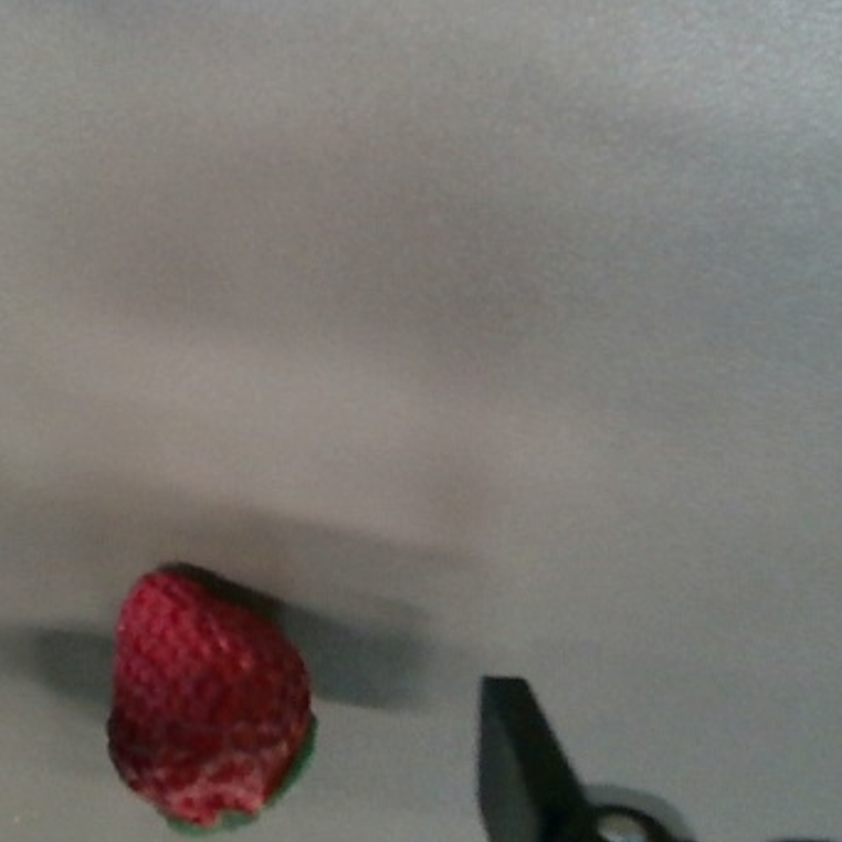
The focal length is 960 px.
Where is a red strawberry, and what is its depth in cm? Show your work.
Pixel: (211, 722)
Edge pixels: (116, 646), (293, 772)
Span in pixels = √((293 − 116)² + (772 − 646)²) = 217 px
Real span ≈ 3.3 cm
Distance from the camera = focal length × real span ÷ span in pixels = 960 × 3.3 ÷ 217 = 14.6 cm
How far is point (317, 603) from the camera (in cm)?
15.8
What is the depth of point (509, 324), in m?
0.140
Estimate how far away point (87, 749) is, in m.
0.169
